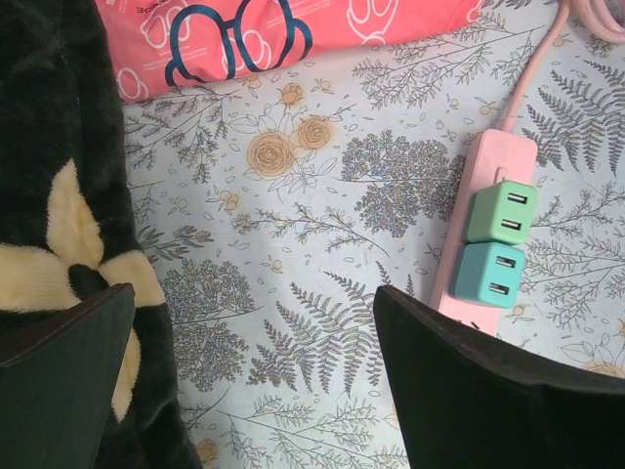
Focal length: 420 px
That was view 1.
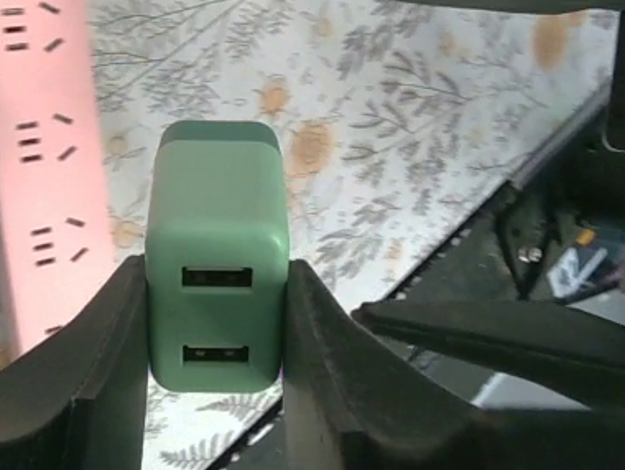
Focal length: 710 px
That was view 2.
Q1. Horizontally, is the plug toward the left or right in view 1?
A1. right

